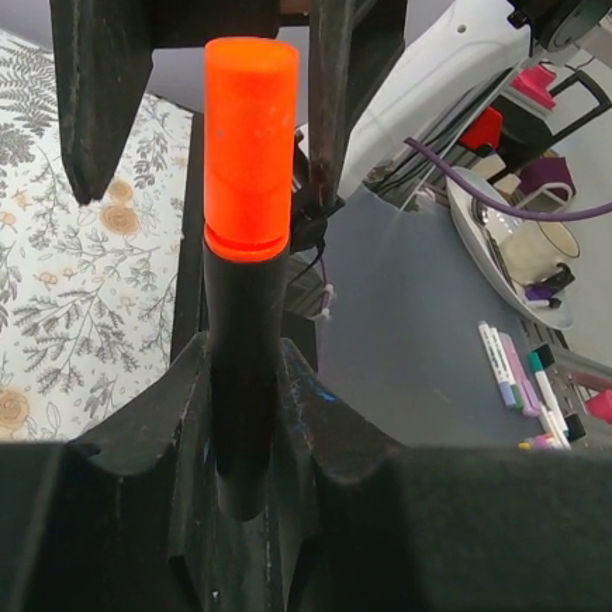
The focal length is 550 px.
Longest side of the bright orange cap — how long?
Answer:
3.6 centimeters
